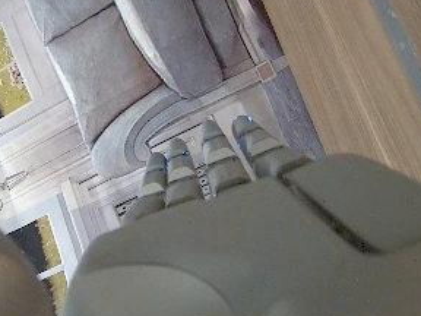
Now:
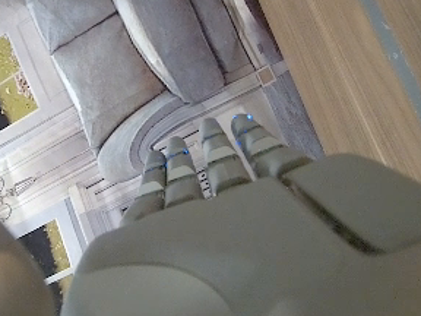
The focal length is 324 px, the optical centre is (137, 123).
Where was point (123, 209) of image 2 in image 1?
[118, 206]
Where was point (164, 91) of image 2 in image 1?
[160, 85]
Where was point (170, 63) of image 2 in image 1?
[167, 57]
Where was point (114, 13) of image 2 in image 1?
[111, 5]
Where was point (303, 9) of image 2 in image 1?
[305, 0]
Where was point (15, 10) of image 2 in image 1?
[9, 0]
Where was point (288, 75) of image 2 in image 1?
[289, 70]
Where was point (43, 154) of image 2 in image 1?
[35, 148]
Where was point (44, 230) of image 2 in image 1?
[35, 225]
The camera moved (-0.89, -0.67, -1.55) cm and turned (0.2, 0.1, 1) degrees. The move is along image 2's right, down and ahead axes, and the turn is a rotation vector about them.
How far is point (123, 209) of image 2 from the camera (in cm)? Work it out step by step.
In image 1: (118, 206)
Lens distortion: small, but non-square pixels can throw off triangulation
Estimated depth: about 54.9 cm
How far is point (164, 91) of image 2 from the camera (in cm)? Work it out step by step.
In image 1: (160, 85)
Lens distortion: small
With the camera's turn undone = (160, 85) rotated by (-0.2, -0.1, -1) degrees = (159, 86)
Disparity in x = 159 - 164 = -5 px, too small to triangulate
Estimated depth: about 55.8 cm
